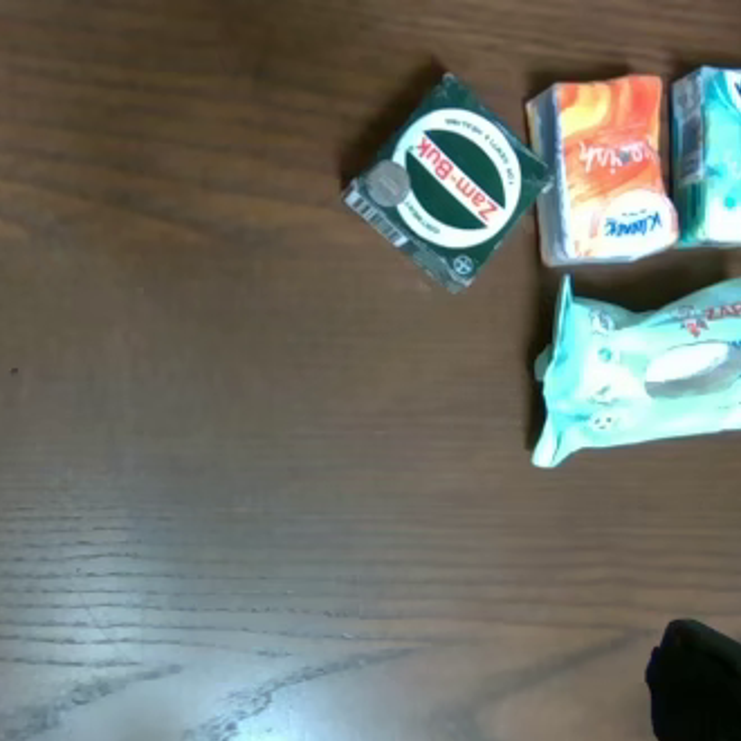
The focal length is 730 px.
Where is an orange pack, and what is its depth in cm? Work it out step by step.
Location: (593, 122)
Opposite edges: (594, 84), (611, 259)
Size in the image = sqrt((611 - 594)^2 + (259 - 84)^2) = 176 px
Physical size: about 7.2 cm
Depth = focal length * physical size / size in the image = 730 * 7.2 / 176 = 29.9 cm
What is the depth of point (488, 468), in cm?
33.1
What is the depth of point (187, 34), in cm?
30.0
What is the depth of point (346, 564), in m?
0.324
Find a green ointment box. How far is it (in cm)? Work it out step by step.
Location: (454, 180)
Opposite edges: (397, 246), (505, 126)
Size in the image = sqrt((505 - 397)^2 + (246 - 126)^2) = 161 px
Physical size: about 6.5 cm
Depth = focal length * physical size / size in the image = 730 * 6.5 / 161 = 29.5 cm
